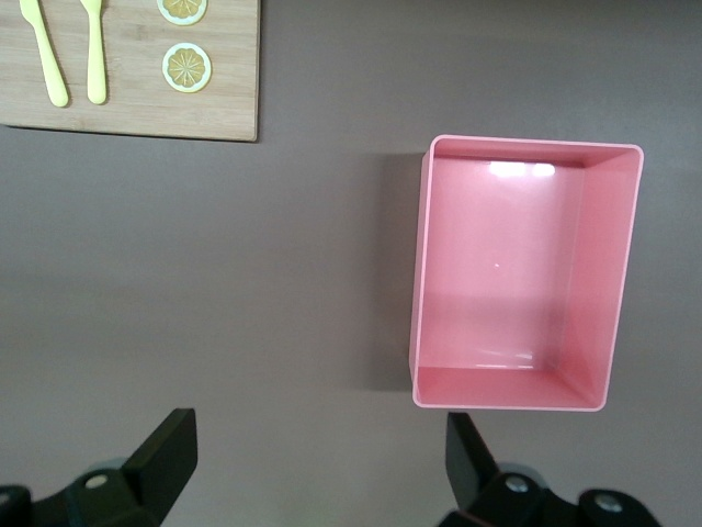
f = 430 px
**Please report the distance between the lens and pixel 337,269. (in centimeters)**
about 58.3 centimeters

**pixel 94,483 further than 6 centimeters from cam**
yes

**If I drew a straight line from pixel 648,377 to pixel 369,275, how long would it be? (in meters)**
about 0.439 meters

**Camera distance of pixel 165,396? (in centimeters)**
about 61.1 centimeters

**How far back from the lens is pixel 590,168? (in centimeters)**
about 55.7 centimeters

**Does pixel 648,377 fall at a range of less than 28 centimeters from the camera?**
no

